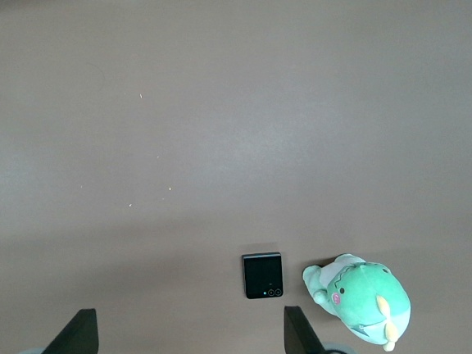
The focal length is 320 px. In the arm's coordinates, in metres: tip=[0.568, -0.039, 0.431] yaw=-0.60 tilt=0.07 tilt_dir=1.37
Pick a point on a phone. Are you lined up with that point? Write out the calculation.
Phone: pixel (263, 268)
Where the gripper would land: (210, 218)
Gap right in the image ≈ 0.098 m
Gap up in the image ≈ -0.094 m
Image right, in the arm's axes = (cos(yaw), sin(yaw)) = (cos(-0.60), sin(-0.60)) = (0.825, -0.565)
Image up, in the arm's axes = (-sin(yaw), cos(yaw)) = (0.565, 0.825)
Move = gap right × image right + gap up × image up = 0.098 × (0.825, -0.565) + (-0.094) × (0.565, 0.825) = (0.028, -0.133) m
New position = tip + move = (0.568, -0.039) + (0.028, -0.133) = (0.596, -0.172) m
Distance to move = √(0.028² + (-0.133)²) = 0.136 m
Lined up (within 0.02 m)? 0.136 ≥ 0.02, so no
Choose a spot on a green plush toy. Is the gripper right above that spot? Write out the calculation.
Green plush toy: pixel (360, 291)
Where the gripper would land: (210, 218)
Gap right in the image ≈ 0.206 m
Gap up in the image ≈ -0.083 m
Image right, in the arm's axes = (cos(yaw), sin(yaw)) = (cos(-0.60), sin(-0.60)) = (0.825, -0.565)
Image up, in the arm's axes = (-sin(yaw), cos(yaw)) = (0.565, 0.825)
Move = gap right × image right + gap up × image up = 0.206 × (0.825, -0.565) + (-0.083) × (0.565, 0.825) = (0.123, -0.185) m
New position = tip + move = (0.568, -0.039) + (0.123, -0.185) = (0.691, -0.224) m
Distance to move = √(0.123² + (-0.185)²) = 0.222 m
Lined up (within 0.02 m)? 0.222 ≥ 0.02, so no
